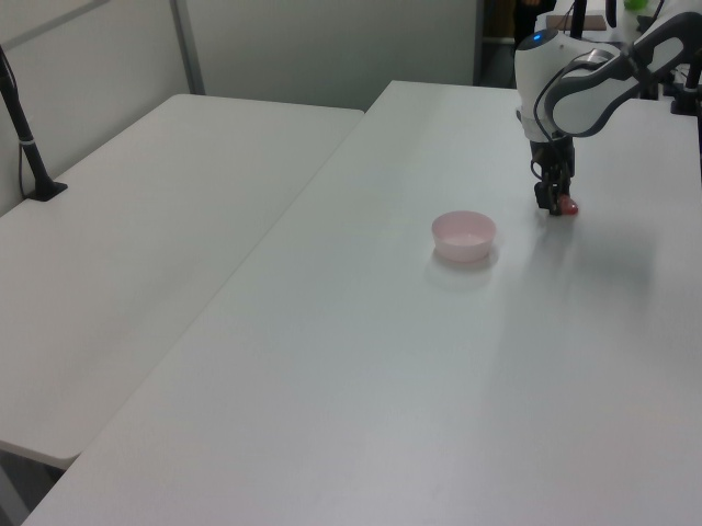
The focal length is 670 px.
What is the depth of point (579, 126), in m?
1.03
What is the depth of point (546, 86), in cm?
111.6
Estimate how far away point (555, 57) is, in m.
1.09
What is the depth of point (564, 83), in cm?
102.6
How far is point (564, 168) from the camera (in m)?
1.26
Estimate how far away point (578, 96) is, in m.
1.01
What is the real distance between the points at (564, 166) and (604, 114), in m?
0.25
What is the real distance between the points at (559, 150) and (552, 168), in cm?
4.2
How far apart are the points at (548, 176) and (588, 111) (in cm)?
23.1
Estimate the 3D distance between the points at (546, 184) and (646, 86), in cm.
29.2
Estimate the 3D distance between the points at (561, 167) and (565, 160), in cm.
4.4
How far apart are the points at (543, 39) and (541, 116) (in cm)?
13.0
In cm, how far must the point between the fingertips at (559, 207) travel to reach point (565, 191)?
3.4
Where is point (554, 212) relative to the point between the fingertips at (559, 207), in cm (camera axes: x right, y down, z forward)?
-2.1, 1.1, -3.5
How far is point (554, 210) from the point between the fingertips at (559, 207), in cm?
4.4
